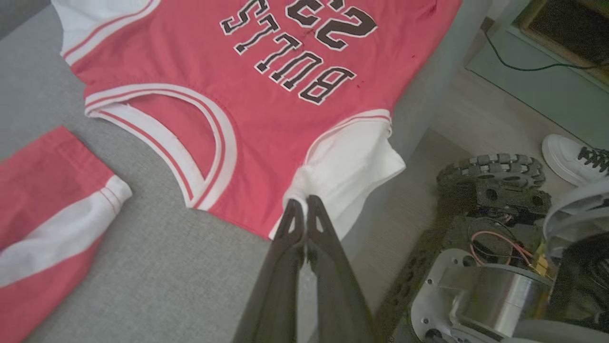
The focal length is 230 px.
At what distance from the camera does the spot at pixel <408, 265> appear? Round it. 51cm.
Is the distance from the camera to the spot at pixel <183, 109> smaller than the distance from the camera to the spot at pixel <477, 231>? Yes.
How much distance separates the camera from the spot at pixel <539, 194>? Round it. 49cm.
